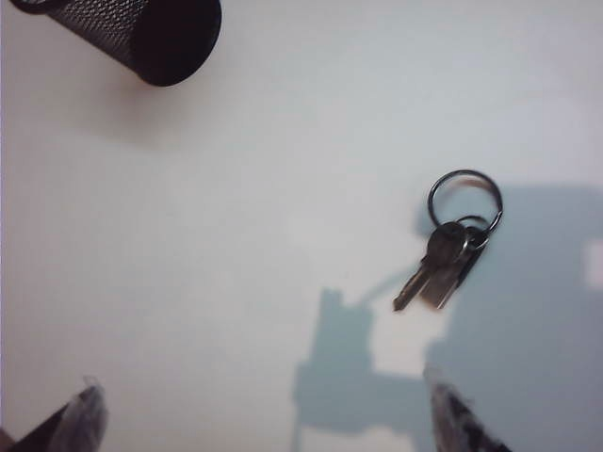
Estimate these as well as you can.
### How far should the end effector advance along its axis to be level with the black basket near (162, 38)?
9.5 inches

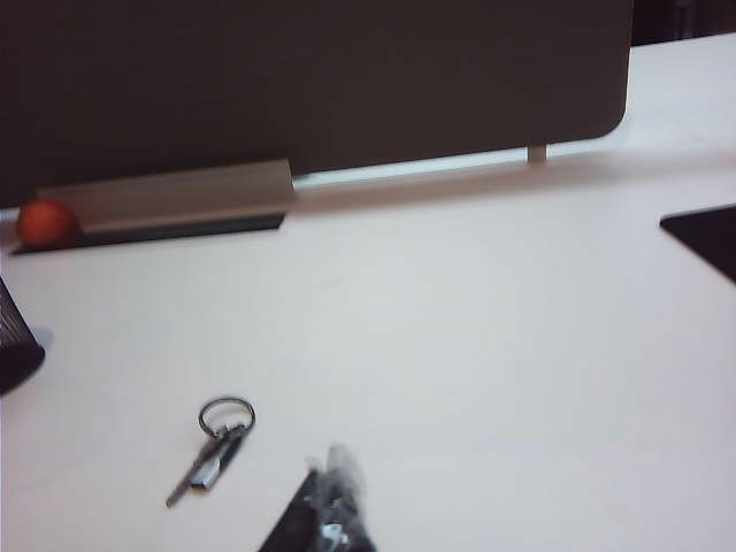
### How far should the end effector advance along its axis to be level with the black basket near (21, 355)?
10.7 inches

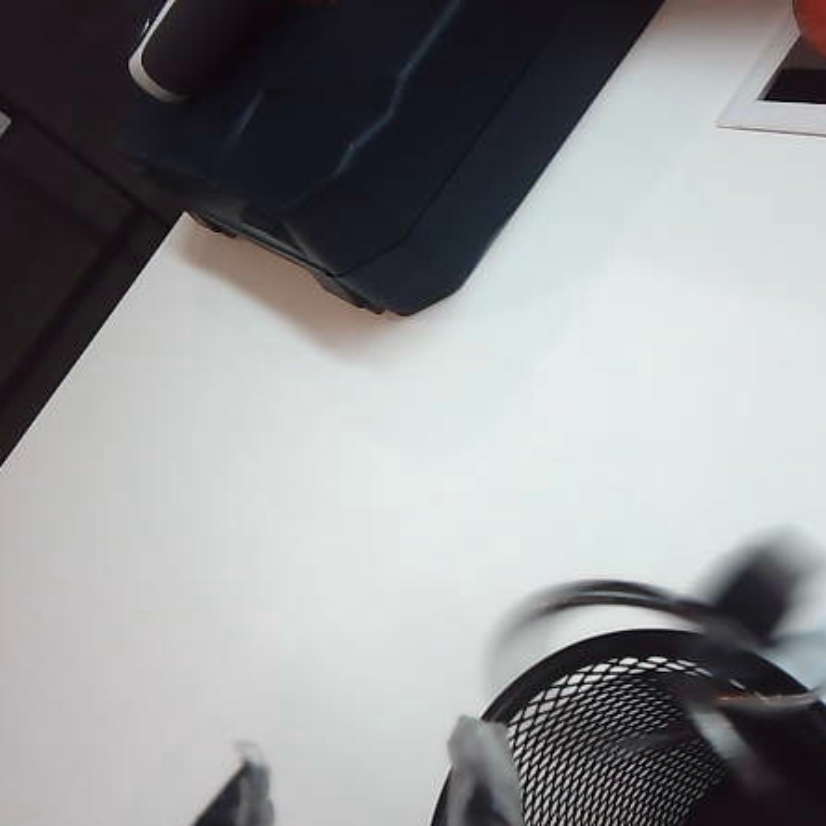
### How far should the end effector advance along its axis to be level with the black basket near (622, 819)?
2.8 inches

